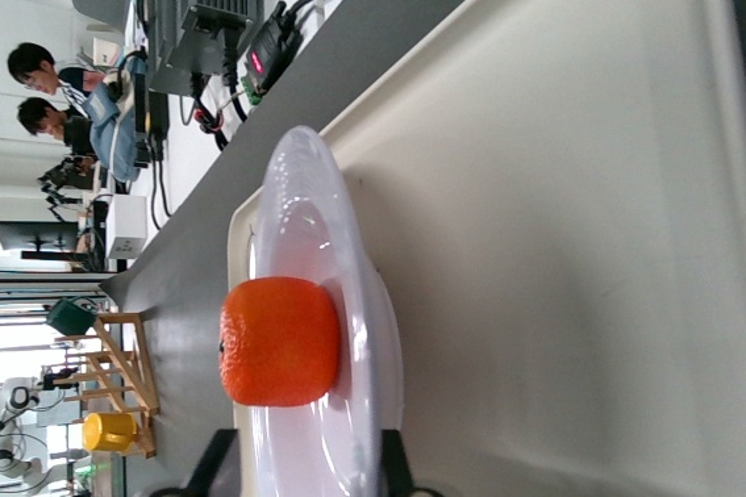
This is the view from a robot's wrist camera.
Query: how long the yellow cup @ [107, 430] in real life
(in mm) Leave out the unit.
Result: 92
Query: Does a 100 mm opening suffice to grasp the yellow cup @ [107, 430] across its width?
Result: yes
